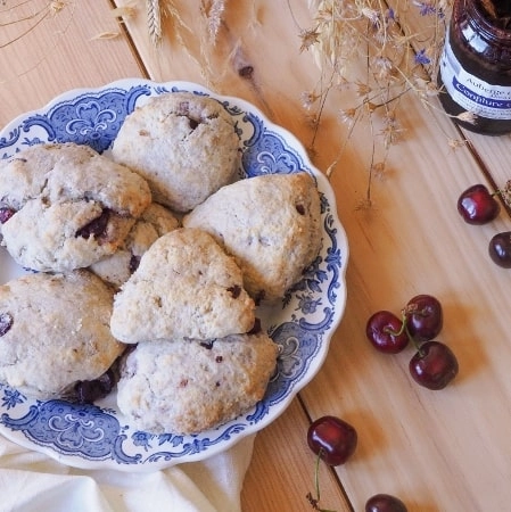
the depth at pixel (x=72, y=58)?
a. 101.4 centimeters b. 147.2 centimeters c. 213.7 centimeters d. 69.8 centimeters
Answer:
d
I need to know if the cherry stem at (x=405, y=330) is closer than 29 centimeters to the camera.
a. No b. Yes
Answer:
a
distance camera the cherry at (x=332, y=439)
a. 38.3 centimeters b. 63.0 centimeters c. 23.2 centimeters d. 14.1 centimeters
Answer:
b
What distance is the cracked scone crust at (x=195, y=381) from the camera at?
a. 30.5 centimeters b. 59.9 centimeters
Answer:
b
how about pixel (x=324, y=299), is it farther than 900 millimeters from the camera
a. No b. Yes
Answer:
a
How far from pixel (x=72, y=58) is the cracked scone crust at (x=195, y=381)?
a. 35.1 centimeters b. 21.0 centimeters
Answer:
b
